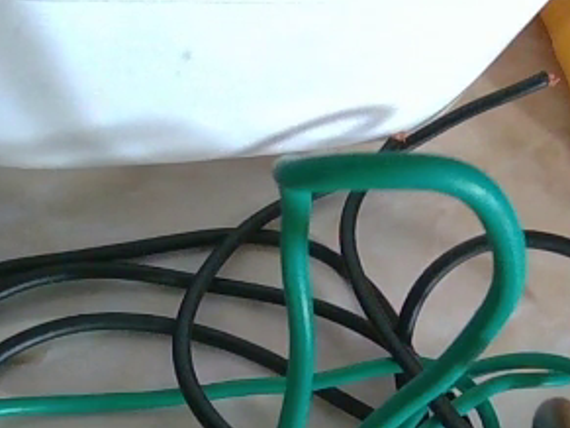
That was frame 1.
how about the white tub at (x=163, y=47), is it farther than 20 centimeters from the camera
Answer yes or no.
No

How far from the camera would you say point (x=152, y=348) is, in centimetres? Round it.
14

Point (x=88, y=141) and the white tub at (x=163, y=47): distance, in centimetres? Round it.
3

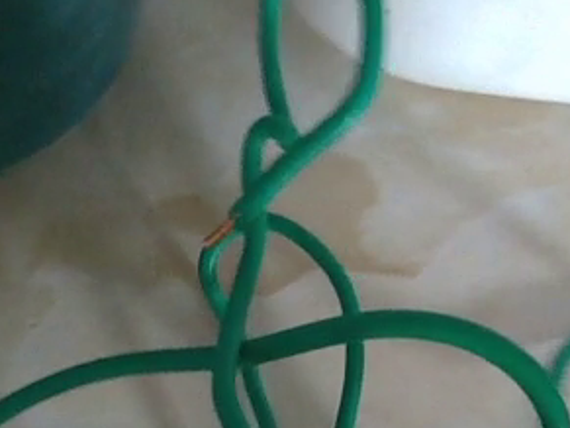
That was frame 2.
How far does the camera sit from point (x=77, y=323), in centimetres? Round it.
12

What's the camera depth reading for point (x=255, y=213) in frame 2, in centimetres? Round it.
13

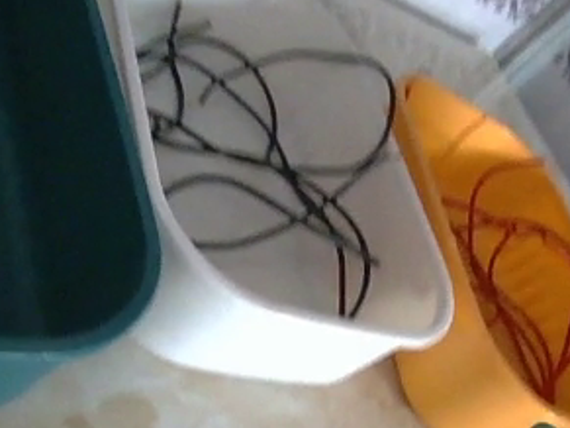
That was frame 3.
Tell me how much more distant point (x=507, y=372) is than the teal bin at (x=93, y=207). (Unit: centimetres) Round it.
7

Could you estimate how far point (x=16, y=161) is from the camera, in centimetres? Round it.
31

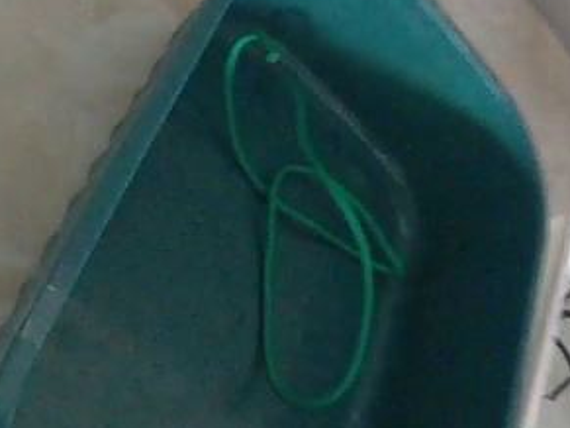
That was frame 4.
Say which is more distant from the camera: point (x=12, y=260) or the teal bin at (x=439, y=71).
teal bin at (x=439, y=71)

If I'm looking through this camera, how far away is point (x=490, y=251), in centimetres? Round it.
31

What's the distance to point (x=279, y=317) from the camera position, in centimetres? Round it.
29

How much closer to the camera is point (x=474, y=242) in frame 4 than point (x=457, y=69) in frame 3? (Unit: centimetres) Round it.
45

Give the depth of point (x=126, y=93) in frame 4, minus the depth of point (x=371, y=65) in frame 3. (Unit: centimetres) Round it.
-16

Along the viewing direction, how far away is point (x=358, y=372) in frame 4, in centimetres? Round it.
31

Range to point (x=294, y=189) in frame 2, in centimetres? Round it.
14

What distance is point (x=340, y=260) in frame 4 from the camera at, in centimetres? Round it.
32

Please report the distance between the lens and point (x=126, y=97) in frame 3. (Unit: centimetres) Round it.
29

